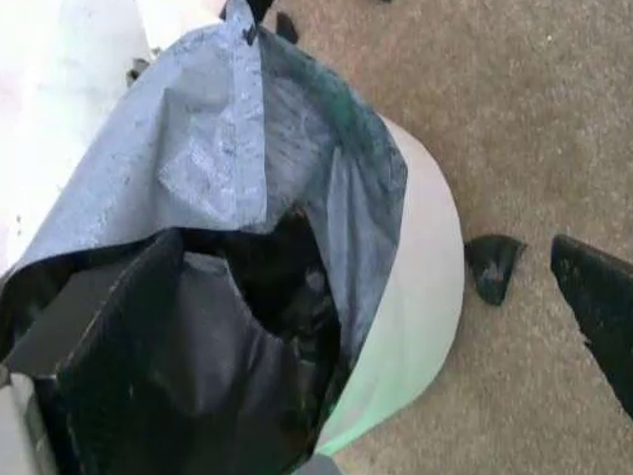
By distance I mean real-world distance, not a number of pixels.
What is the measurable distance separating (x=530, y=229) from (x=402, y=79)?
15.5 centimetres

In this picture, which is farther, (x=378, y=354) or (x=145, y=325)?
(x=378, y=354)

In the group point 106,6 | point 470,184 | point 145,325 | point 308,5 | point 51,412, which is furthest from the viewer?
point 308,5

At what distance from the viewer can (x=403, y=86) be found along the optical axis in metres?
0.381

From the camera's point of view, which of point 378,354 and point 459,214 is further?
point 459,214

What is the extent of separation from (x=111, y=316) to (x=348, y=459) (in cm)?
37.7

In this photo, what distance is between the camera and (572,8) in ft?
0.934

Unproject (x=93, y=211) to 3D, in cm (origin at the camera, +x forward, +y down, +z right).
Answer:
(10.1, -0.5, -5.5)

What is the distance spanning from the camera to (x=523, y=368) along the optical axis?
0.996ft

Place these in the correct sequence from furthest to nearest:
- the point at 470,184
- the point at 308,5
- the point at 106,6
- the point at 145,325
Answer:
the point at 308,5, the point at 470,184, the point at 106,6, the point at 145,325

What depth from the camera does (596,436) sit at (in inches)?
10.67

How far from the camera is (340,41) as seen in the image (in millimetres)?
437

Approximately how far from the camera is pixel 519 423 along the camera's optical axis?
304 millimetres

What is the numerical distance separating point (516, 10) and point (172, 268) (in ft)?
1.013

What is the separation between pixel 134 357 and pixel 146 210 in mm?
30

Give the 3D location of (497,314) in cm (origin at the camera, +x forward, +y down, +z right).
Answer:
(31.8, 4.5, 14.0)

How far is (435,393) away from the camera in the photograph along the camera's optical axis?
0.352 meters

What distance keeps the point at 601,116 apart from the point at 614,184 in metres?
0.036

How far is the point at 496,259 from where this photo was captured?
31.3cm

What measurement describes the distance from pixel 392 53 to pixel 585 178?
18.8cm

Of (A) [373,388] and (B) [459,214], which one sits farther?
(B) [459,214]

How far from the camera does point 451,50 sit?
348 mm

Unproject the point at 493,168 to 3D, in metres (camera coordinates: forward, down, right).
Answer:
(0.321, -0.041, 0.139)
